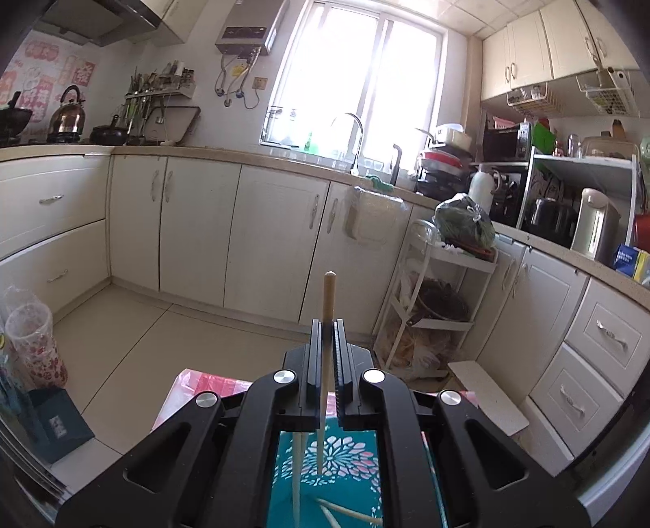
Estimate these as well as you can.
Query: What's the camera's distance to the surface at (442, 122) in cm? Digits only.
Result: 137.4
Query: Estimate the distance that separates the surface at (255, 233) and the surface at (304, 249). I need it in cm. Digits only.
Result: 21.6
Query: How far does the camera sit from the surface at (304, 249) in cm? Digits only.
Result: 105.5
